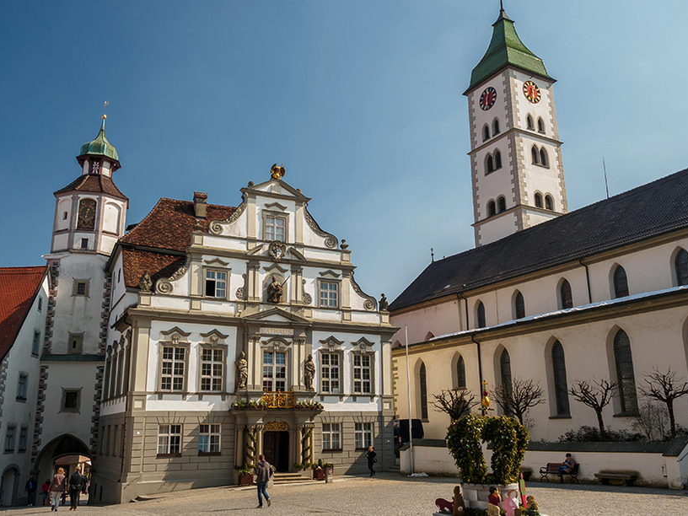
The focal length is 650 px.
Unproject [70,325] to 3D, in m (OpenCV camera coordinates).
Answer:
(-15.14, 3.76, 35.55)

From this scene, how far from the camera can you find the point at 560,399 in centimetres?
2884

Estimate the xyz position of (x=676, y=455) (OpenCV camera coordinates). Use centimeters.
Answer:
(988, 588, 1938)

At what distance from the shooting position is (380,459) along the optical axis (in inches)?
1252

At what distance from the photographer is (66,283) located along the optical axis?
3651cm

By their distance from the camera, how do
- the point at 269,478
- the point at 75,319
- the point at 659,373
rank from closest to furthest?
the point at 269,478 → the point at 659,373 → the point at 75,319

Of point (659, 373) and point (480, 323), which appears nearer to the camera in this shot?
point (659, 373)

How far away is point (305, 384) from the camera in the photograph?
3037 cm

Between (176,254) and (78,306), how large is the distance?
7.57m

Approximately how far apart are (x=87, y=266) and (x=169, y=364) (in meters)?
12.2

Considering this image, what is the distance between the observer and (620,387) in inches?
1028

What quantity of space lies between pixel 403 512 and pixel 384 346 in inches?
650

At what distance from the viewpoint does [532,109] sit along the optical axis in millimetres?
51743

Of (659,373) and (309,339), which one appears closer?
(659,373)

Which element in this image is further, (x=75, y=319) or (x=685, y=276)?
(x=75, y=319)

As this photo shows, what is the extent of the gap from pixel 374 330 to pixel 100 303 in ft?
51.6

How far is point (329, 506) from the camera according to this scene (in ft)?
63.2

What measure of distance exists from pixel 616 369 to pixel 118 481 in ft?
68.9

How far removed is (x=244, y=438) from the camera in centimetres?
2842

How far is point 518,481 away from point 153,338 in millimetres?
18484

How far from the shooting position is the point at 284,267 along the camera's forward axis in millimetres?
31755

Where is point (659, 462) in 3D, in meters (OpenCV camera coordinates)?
(9.65, 6.25, 19.92)

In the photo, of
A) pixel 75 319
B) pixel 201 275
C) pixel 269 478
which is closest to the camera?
pixel 269 478
